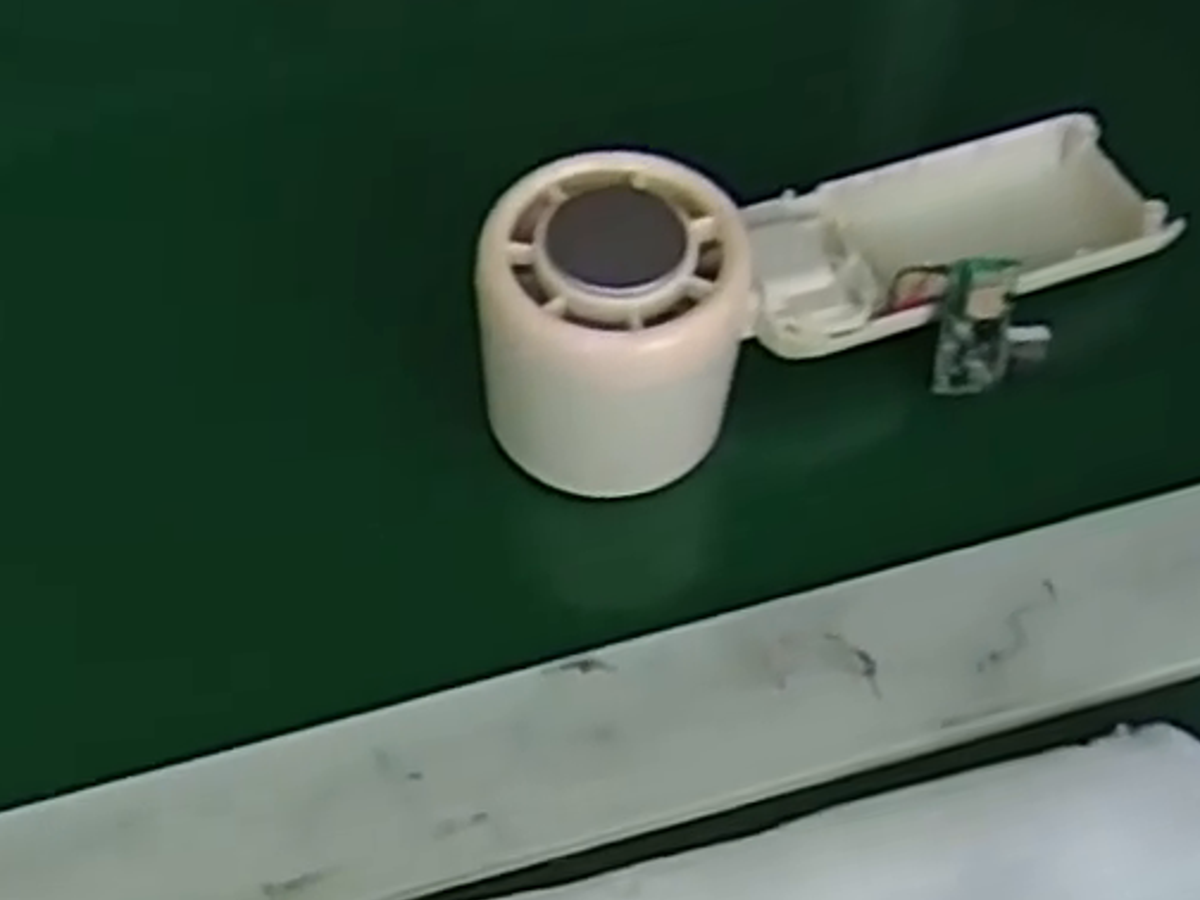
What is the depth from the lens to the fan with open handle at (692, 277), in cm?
32.4
